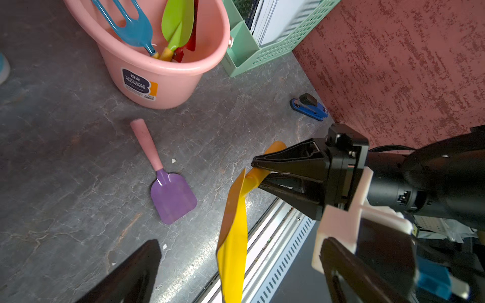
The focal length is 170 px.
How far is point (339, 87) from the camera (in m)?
0.65
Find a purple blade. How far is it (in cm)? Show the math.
Pixel: (174, 198)
Edges: (156, 171), (182, 215)
Size in pixels = sqrt((182 - 156)^2 + (215 - 171)^2) = 51 px
Physical size: about 9.9 cm
Depth = focal length * physical size / size in pixels = 170 * 9.9 / 51 = 33.0 cm
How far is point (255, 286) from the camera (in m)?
0.39
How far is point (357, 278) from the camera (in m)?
0.07
